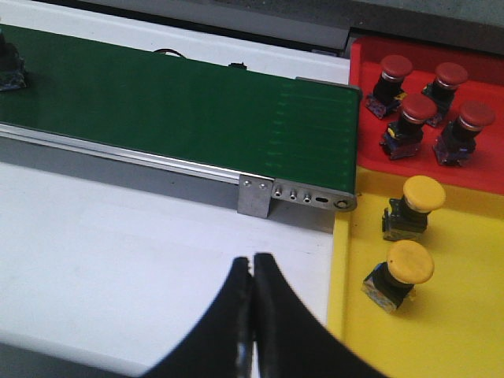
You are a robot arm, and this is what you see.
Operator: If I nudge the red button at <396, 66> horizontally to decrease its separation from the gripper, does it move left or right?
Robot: Left.
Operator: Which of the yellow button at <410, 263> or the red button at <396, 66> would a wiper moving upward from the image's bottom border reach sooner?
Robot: The yellow button.
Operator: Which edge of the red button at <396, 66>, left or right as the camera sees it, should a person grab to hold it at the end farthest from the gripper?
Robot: Right.
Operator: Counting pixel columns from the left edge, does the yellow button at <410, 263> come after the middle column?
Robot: Yes.
